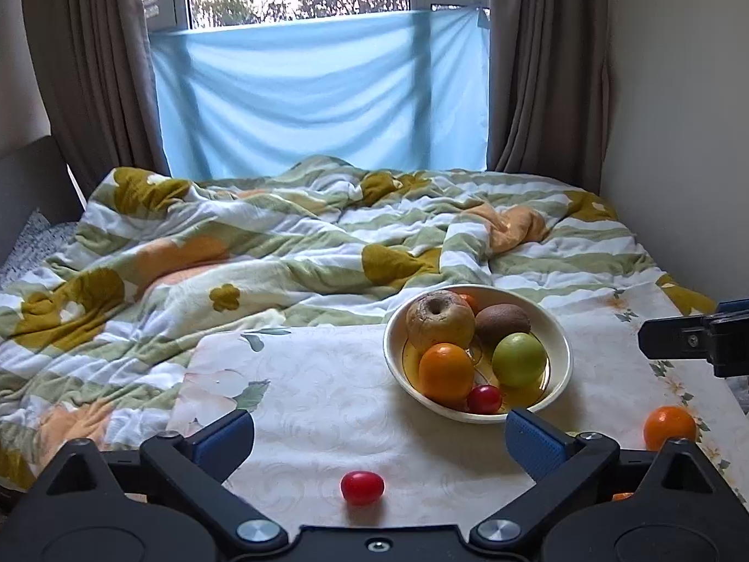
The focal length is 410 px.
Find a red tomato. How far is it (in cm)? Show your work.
Pixel: (361, 487)
Edges: (340, 488), (384, 488)
Size in the image = 384 - 340 = 44 px
Physical size ~ 3.4 cm
Depth = focal length * physical size / size in the image = 410 * 3.4 / 44 = 31.7 cm
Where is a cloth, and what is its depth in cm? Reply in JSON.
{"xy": [549, 99], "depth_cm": 123.7}
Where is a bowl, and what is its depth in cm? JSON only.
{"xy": [546, 329], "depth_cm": 43.0}
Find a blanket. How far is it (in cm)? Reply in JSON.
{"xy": [85, 347], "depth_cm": 73.3}
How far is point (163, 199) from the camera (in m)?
0.952
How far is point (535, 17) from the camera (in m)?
1.005
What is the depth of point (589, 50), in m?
1.070
